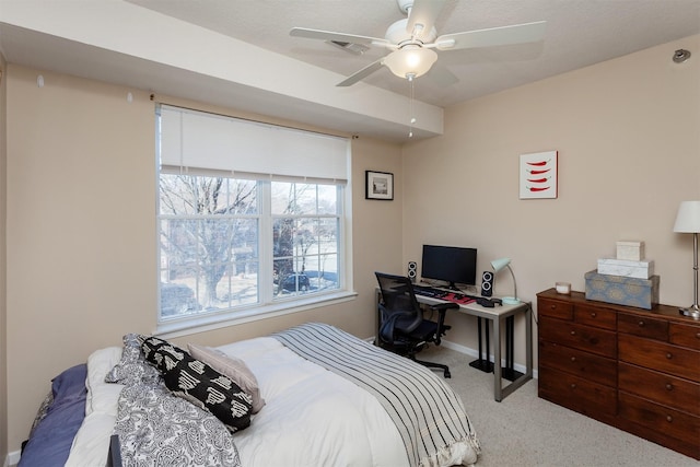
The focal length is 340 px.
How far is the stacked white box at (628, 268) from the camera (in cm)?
242.0
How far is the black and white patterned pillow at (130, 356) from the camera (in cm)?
170.4
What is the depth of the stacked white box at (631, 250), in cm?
247.7
